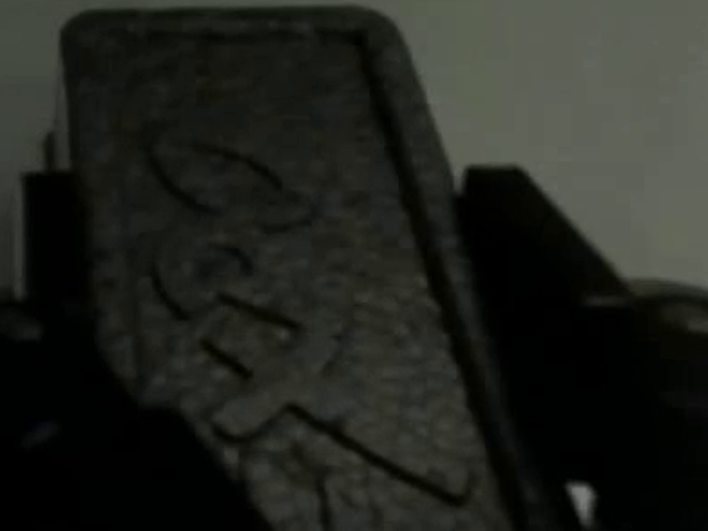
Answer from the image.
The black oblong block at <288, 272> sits 15.5 centimetres from the camera.
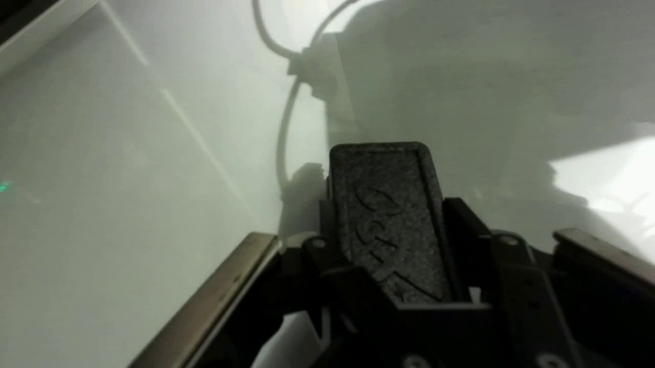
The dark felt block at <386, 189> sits 16.2 centimetres from the camera.
